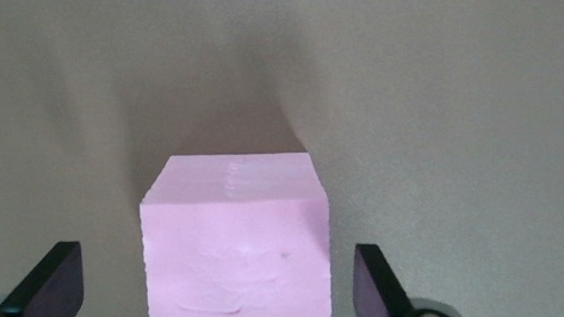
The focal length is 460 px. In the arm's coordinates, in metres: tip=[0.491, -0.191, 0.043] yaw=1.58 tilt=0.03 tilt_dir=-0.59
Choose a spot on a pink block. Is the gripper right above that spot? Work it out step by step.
Pink block: pixel (236, 258)
Going straight down, the gripper lands at: (218, 270)
Error right in the image ≈ 0.007 m
Error up in the image ≈ 0.009 m
Image right, in the arm's axes = (cos(yaw), sin(yaw)) = (cos(1.58), sin(1.58)) = (-0.009, 1.000)
Image up, in the arm's axes = (-sin(yaw), cos(yaw)) = (-1.000, -0.009)
Move = error right * image right + error up * image up = 0.007 * (-0.009, 1.000) + 0.009 * (-1.000, -0.009) = (-0.009, 0.007) m
Target = tip + move = (0.491, -0.191) + (-0.009, 0.007) = (0.482, -0.184) m
Distance to move = sqrt((-0.009)^2 + 0.007^2) = 0.011 m
Lined up (within 0.02 m)? 0.011 < 0.02, so yes
